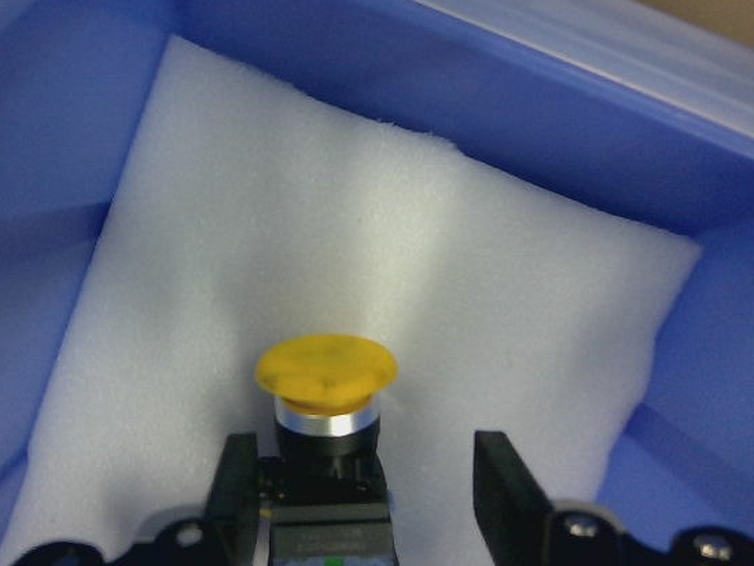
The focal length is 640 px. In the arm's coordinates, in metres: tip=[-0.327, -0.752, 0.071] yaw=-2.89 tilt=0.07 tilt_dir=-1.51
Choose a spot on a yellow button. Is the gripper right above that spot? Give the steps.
Yellow button: at (324, 377)
Spot straight below the gripper: (361, 450)
Gap right in the image: about -0.009 m
Gap up in the image: about 0.019 m
Image right, in the arm's axes = (cos(yaw), sin(yaw)) = (cos(-2.89), sin(-2.89)) = (-0.969, -0.249)
Image up, in the arm's axes = (-sin(yaw), cos(yaw)) = (0.249, -0.969)
Move = gap right * image right + gap up * image up = -0.009 * (-0.969, -0.249) + 0.019 * (0.249, -0.969) = (0.013, -0.016) m
Target = tip + move = (-0.327, -0.752) + (0.013, -0.016) = (-0.314, -0.768) m
Distance to move = sqrt(0.013^2 + (-0.016)^2) = 0.021 m
Lined up (within 0.02 m)? 0.021 >= 0.02, so no
